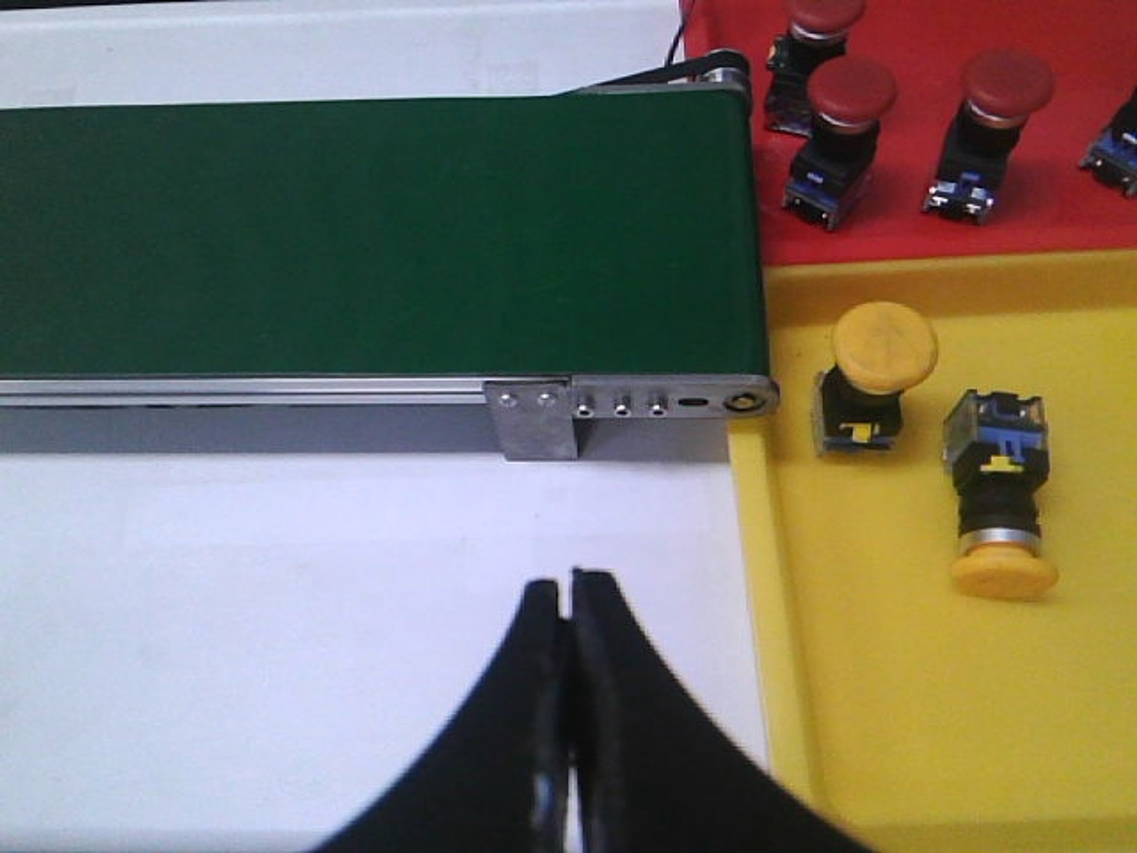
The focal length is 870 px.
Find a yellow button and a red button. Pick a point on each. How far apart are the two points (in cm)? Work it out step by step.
Yellow button: at (885, 347), depth ~ 32.5 cm
Red button: at (850, 89), depth ~ 38.5 cm
Gap in the image plane ~ 11.7 cm
Depth gap = 38.5 - 32.5 = 6.0 cm
Total distance = sqrt(gap in the image plane**2 + depth gap**2) = sqrt(11.7**2 + 6.0**2) = 13.1 cm
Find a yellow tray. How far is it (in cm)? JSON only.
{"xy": [942, 718], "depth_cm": 33.5}
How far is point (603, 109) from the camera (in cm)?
40.3
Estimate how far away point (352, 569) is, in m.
0.38
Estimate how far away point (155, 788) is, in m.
0.35
